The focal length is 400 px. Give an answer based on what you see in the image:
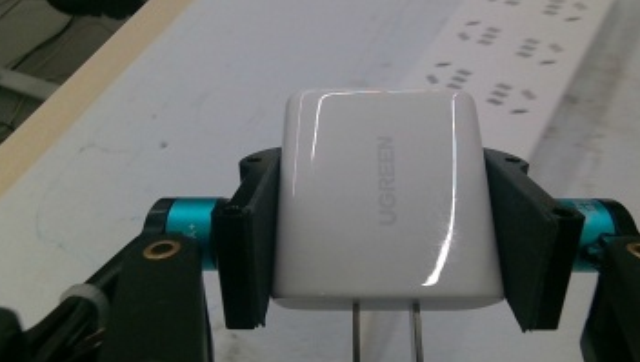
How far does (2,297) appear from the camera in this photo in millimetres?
263

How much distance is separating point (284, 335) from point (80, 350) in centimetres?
15.6

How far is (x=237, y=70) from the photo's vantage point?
32.2cm

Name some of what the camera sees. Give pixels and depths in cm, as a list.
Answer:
- strip [511, 57]: 23.4 cm
- charger [380, 197]: 9.3 cm

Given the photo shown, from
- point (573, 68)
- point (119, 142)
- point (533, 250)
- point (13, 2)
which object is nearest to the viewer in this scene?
point (533, 250)

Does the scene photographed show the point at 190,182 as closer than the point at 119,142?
Yes

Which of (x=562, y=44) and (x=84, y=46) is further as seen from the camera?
(x=84, y=46)

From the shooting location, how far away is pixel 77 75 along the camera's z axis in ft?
1.227

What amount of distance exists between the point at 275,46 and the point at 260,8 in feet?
0.185

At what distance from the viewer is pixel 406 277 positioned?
8.7cm

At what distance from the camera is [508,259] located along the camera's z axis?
0.278ft

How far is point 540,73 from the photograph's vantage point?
0.733ft

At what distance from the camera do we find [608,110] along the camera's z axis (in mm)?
235

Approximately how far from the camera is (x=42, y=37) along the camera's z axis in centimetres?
165.7

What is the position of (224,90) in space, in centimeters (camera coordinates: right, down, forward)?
(-7.5, -7.2, 31.4)

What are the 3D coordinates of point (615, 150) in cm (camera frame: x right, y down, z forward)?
(17.5, -1.8, 22.1)

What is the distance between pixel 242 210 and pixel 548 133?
0.224 m

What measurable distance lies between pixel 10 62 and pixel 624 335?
81.22 inches
